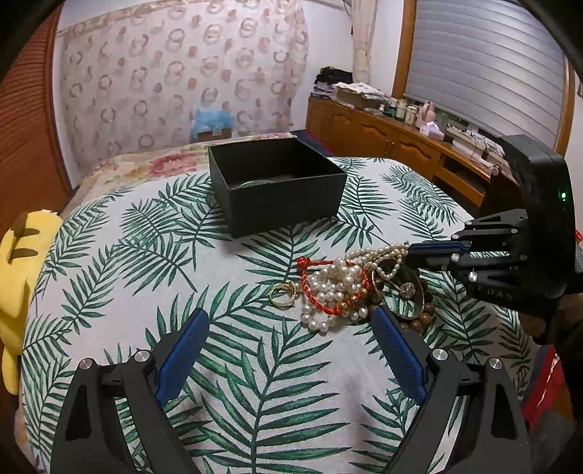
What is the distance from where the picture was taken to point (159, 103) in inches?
53.52

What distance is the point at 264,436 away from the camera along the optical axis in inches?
3.88

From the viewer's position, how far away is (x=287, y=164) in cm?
31.5

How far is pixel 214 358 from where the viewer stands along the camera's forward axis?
5.22 inches

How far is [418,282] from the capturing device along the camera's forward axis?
0.18m

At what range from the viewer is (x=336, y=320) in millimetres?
165

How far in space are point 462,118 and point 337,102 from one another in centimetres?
107.9

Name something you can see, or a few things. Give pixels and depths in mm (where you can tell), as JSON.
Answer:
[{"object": "floral bedspread", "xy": [146, 164], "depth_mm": 971}, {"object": "wooden cabinet", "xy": [394, 142], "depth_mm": 1288}, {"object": "open black box", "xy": [277, 182], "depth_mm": 193}, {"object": "gold ring", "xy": [283, 294]}, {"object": "red braided bracelet", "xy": [321, 295]}, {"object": "wooden bead bracelet", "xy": [423, 321]}]

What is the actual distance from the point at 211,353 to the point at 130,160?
134.2 centimetres

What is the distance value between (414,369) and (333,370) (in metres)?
0.08

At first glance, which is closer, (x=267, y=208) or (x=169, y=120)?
(x=267, y=208)

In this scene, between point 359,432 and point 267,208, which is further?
point 267,208

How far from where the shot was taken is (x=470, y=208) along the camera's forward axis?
1.01 meters

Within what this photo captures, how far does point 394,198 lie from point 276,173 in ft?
0.61

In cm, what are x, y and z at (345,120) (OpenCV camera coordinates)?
(44.9, -106.8, 162.6)

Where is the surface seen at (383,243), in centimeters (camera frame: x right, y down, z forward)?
(10.3, -0.5, 23.7)

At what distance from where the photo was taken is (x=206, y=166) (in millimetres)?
979

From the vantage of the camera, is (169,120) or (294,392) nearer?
(294,392)
